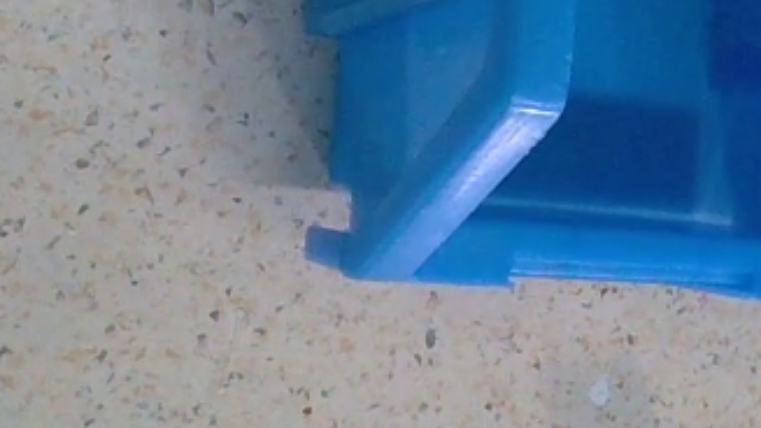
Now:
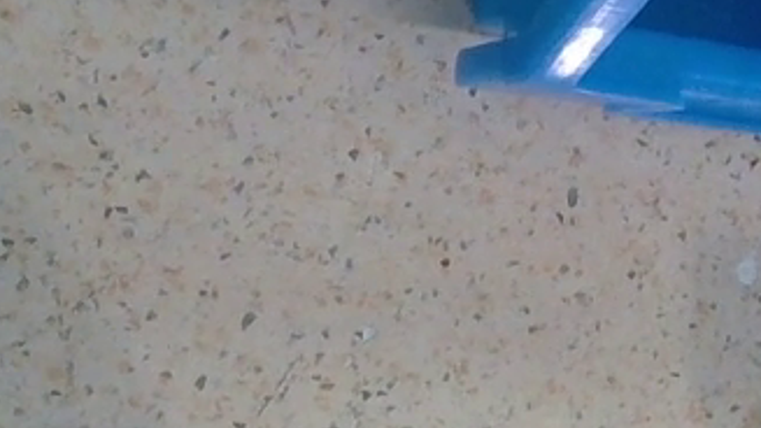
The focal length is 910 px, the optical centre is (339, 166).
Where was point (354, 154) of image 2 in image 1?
[215, 315]
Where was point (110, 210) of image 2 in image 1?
out of view
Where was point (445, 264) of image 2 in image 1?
[307, 412]
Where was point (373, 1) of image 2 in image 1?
[231, 166]
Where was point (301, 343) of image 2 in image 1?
out of view
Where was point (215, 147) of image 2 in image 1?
[76, 319]
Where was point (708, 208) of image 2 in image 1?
[561, 337]
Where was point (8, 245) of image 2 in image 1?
out of view
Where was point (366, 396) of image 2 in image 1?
out of view
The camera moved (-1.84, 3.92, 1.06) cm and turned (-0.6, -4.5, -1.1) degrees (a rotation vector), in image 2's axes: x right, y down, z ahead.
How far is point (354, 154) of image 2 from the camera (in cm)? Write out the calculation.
Match in image 1: (215, 315)
Lens distortion: small
With the camera's turn undone = (215, 315) rotated by (0.6, 4.5, 1.1) degrees = (285, 302)
Shift in y = 302 - 154 = 148 px
Pixels from centre = 302 - 166 = 136 px
Depth = (focal length * move down - pixels from centre * move ahead) / shift = (910 * 3.92 - 136 * 1.06) / 148 = (3567.2 - 144.16) / 148 = 3423.04 / 148 = 23.1 cm
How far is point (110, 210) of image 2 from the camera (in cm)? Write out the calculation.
Match in image 1: out of view, so can't triangulate
Estimated depth: about 21.4 cm
